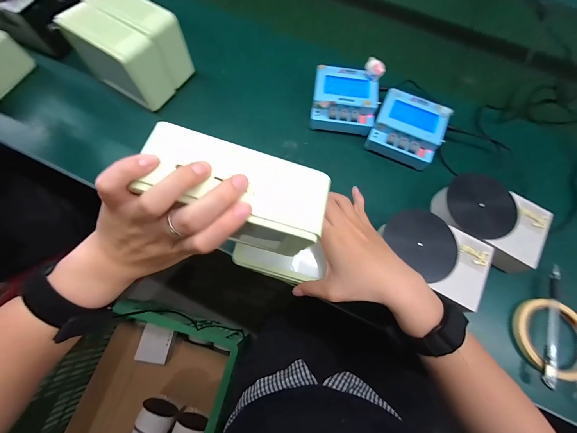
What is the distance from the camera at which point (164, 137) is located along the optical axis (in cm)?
17.6

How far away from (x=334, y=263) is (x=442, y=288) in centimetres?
16.0

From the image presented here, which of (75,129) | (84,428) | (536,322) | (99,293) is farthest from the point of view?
(84,428)

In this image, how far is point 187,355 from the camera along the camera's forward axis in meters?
0.803

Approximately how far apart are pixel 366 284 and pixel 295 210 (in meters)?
0.126

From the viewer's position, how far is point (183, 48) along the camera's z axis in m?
0.410

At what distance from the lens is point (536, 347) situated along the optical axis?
0.318m

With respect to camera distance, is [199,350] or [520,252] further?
[199,350]

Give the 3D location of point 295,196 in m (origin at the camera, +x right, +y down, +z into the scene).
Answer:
(0.005, -0.014, 0.181)

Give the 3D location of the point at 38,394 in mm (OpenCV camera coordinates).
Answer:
(-624, 446, 618)

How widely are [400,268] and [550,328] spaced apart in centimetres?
26.2

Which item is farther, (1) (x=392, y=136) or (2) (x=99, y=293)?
(1) (x=392, y=136)

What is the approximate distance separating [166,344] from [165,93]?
0.736 m

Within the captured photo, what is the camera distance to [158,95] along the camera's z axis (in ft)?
1.360

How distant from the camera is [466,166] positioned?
16.80 inches

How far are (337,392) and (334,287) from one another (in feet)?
0.773

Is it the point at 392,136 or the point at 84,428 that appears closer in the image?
the point at 392,136

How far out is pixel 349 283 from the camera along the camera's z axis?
255 mm

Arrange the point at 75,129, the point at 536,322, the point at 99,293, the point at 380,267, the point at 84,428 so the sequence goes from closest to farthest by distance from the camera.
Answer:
the point at 99,293 → the point at 380,267 → the point at 536,322 → the point at 75,129 → the point at 84,428

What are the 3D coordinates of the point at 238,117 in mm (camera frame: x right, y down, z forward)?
(-89, -178, 443)

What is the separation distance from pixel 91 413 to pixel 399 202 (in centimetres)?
104.9

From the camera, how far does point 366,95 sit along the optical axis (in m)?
0.403

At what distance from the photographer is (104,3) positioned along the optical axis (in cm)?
36.8
